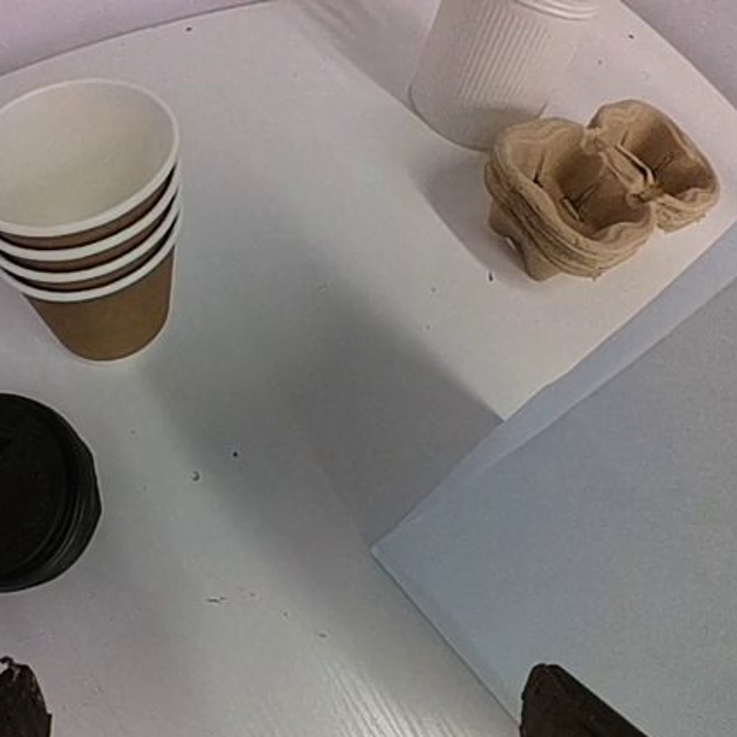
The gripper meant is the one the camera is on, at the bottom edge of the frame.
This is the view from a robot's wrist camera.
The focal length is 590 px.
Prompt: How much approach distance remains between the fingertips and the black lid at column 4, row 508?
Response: 13 cm

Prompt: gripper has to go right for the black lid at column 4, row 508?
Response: no

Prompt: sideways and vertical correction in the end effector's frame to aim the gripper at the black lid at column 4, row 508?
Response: left 12 cm, down 5 cm

